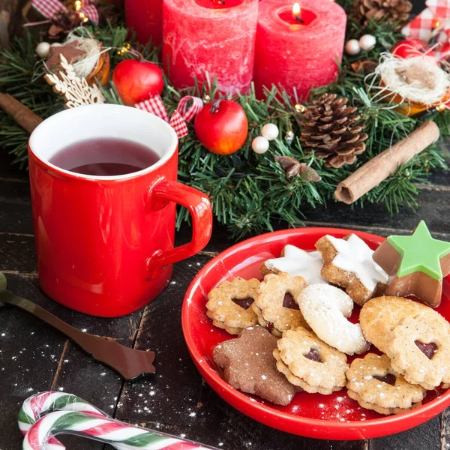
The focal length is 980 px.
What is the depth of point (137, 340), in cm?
57.5
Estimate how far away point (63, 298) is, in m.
0.585
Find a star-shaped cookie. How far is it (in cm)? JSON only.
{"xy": [253, 366], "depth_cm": 51.7}
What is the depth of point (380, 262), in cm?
55.9
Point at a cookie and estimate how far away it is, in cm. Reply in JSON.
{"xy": [388, 317], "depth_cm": 52.7}
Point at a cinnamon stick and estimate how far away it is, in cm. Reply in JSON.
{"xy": [386, 163], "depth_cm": 64.8}
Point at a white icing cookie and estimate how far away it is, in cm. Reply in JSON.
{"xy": [332, 318], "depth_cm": 52.6}
